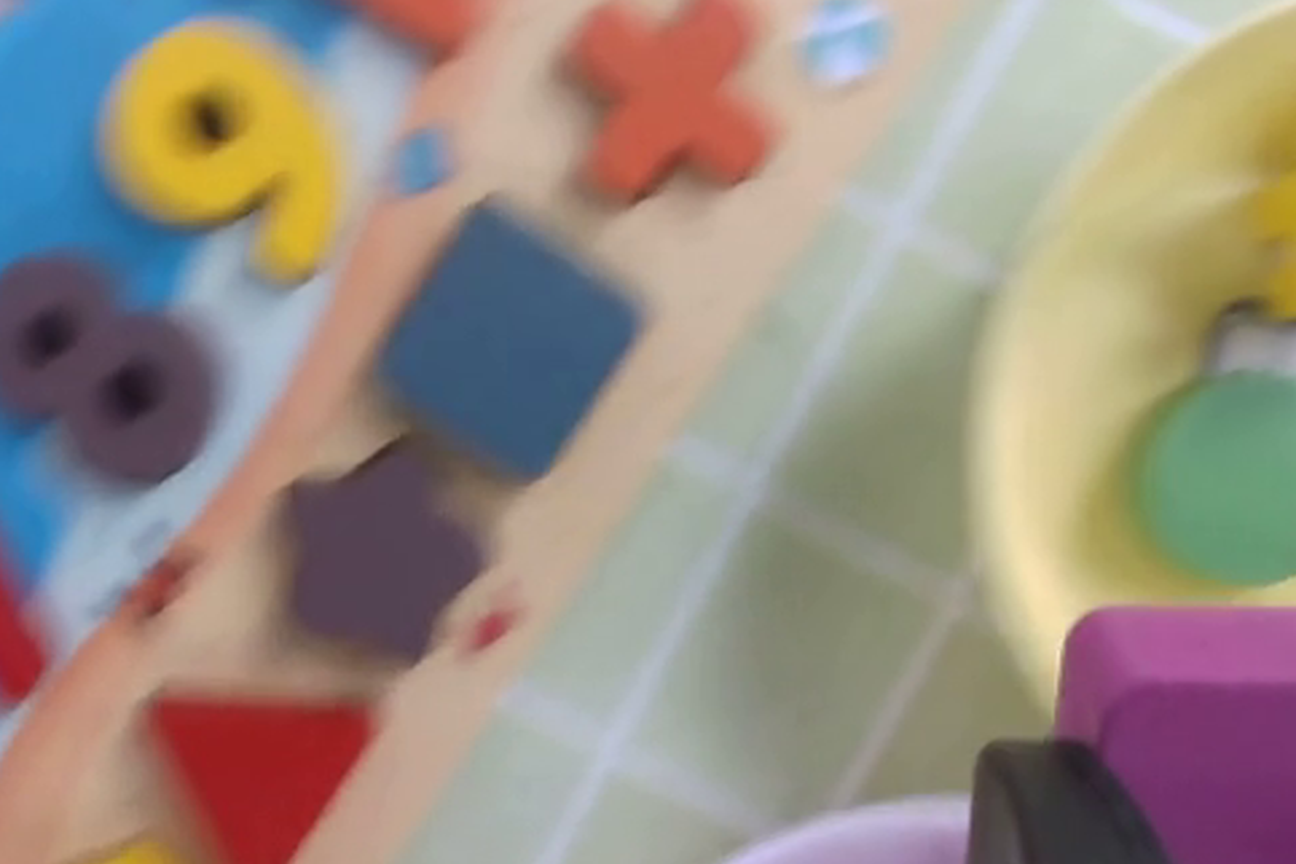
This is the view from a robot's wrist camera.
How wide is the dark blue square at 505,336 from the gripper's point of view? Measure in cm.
3.3 centimetres
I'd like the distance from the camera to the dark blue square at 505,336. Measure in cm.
25.4 centimetres
